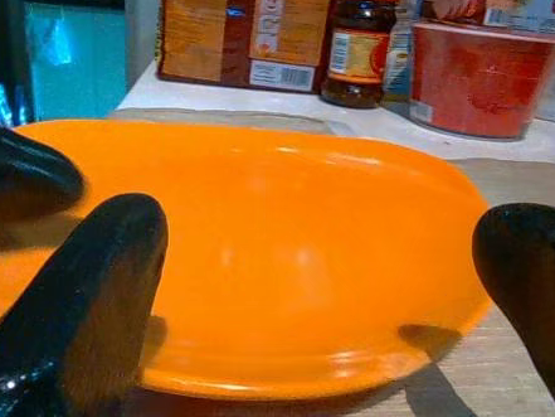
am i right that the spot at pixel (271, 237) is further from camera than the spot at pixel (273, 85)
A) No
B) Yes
A) No
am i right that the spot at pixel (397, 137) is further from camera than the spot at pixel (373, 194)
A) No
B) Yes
B) Yes
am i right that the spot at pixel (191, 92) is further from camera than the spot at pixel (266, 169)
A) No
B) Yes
B) Yes
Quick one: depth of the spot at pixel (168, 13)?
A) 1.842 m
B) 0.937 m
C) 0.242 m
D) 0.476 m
D) 0.476 m
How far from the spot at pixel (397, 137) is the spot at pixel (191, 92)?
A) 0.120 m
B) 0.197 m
B) 0.197 m
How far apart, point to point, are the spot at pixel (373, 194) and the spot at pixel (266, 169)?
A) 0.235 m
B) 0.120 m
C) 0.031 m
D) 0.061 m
D) 0.061 m
